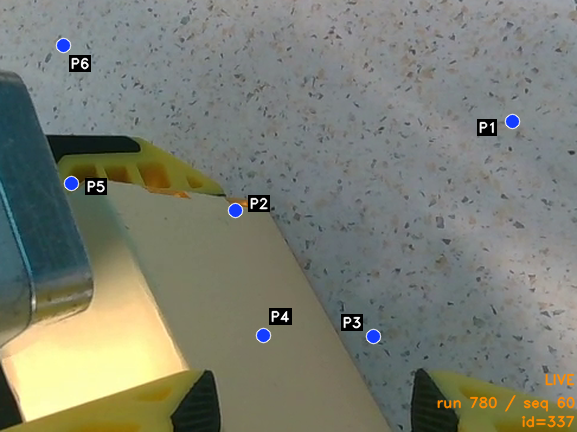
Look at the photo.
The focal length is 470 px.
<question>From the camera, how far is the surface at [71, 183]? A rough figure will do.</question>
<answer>14 cm</answer>
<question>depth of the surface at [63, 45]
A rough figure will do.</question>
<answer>25 cm</answer>
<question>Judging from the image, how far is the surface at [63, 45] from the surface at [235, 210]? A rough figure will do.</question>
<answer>16 cm</answer>
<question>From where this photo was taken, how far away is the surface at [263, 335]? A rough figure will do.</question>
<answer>14 cm</answer>
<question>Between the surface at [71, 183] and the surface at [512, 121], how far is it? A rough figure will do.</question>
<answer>15 cm</answer>
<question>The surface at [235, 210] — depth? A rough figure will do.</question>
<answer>17 cm</answer>
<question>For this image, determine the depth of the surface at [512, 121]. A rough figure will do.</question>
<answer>17 cm</answer>
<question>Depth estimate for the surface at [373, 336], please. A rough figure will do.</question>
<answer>18 cm</answer>
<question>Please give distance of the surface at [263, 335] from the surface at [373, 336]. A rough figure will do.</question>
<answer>6 cm</answer>
